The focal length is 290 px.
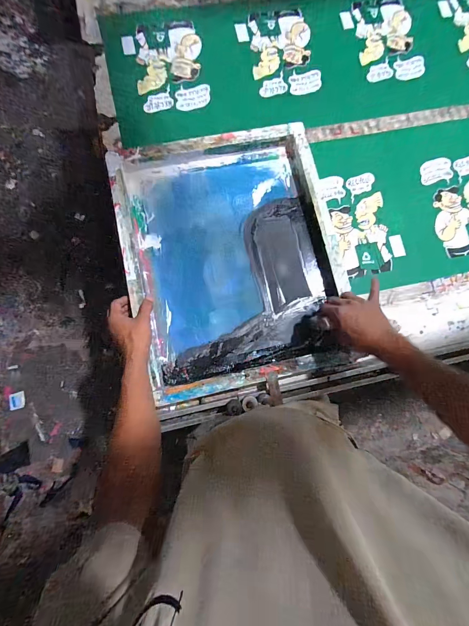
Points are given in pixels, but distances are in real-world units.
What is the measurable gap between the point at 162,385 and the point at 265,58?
83.5cm

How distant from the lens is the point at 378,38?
2.525 ft

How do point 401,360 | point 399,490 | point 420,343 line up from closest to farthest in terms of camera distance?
point 399,490 < point 401,360 < point 420,343

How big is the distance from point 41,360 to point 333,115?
4.627 feet

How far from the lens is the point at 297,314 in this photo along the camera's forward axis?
65.3 centimetres

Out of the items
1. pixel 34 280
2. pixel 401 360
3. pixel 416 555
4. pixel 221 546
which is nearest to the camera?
pixel 416 555

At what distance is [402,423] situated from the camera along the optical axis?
1272 millimetres

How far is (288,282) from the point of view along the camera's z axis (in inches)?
26.19

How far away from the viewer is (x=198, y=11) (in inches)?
29.73

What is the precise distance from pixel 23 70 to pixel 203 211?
5.385 ft

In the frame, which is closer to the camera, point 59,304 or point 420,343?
point 420,343

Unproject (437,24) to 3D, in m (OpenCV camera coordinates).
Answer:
(0.544, -0.773, 0.783)

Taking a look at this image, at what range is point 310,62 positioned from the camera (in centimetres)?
74.8

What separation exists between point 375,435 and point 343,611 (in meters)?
1.26

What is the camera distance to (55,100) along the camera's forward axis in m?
1.52

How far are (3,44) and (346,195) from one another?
202.2cm

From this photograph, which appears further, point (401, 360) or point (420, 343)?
point (420, 343)

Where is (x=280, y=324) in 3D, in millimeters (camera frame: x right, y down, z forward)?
(103, 25, 648)

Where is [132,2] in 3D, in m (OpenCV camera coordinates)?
(-0.263, -0.797, 0.752)

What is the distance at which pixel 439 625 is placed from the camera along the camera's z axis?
15.7 centimetres

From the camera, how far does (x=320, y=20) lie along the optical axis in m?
0.76

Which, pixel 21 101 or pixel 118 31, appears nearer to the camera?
pixel 118 31

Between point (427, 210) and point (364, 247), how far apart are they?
0.653 feet
